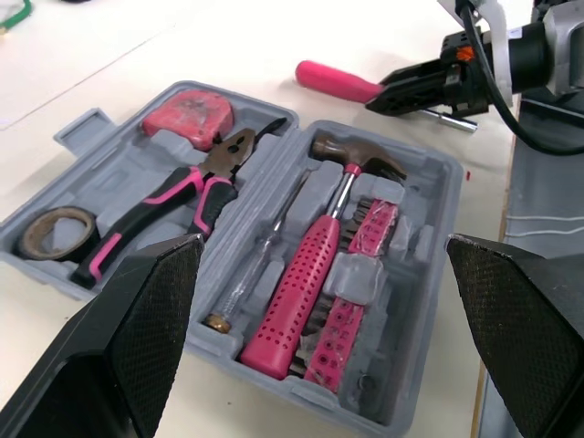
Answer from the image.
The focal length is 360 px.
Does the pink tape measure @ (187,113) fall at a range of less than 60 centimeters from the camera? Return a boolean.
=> true
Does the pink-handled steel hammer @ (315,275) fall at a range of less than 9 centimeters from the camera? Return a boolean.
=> false
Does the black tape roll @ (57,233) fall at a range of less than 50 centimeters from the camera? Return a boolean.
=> true
